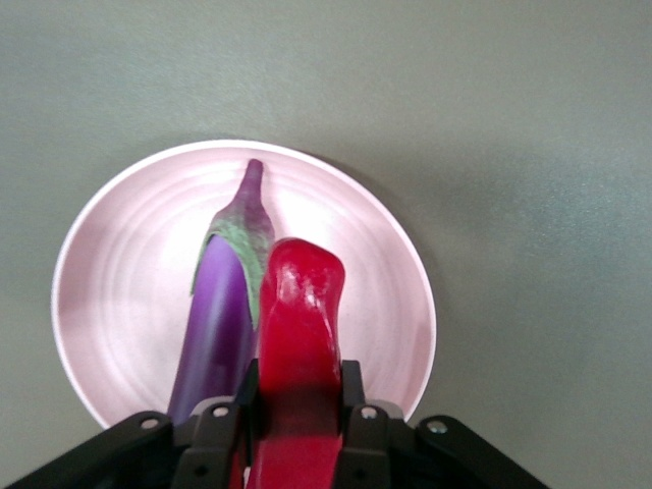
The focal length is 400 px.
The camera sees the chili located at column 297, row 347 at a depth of 13 centimeters.
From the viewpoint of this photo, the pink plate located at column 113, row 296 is 22 centimeters away.
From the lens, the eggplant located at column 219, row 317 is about 17 centimeters away.
